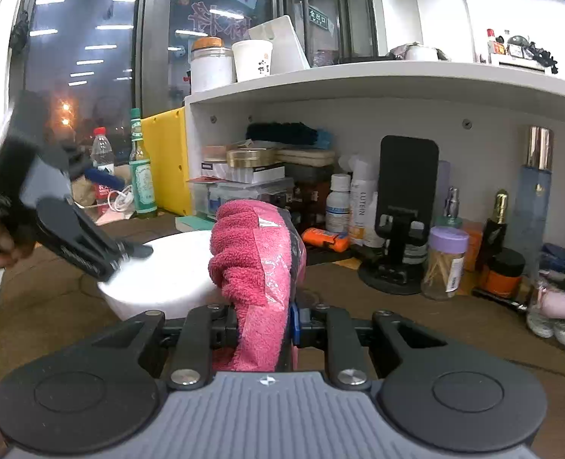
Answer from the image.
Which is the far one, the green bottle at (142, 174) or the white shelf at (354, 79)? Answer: the green bottle
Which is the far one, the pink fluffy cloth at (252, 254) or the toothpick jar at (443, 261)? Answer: the toothpick jar
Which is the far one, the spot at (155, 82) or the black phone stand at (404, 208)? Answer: the spot at (155, 82)
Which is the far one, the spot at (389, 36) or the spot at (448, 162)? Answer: the spot at (389, 36)
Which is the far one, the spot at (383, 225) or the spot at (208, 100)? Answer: the spot at (208, 100)
